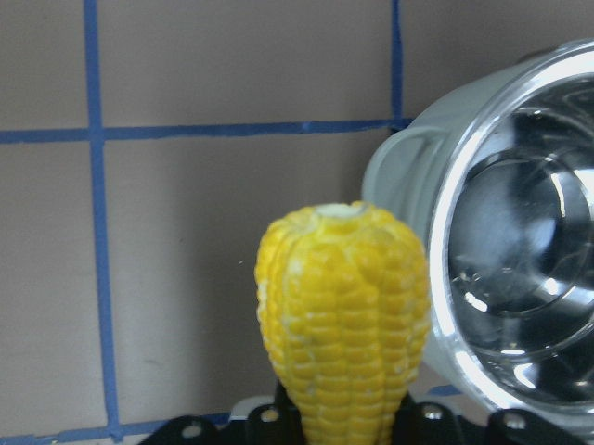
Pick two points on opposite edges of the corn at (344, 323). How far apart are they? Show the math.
Actual size ≈ 4.9 cm
Endpoints: (260, 328), (428, 320)
Size in the image = sqrt((428 - 260)^2 + (328 - 320)^2) = 168 px
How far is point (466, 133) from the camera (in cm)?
24.2
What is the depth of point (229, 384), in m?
0.373
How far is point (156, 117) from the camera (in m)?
0.349
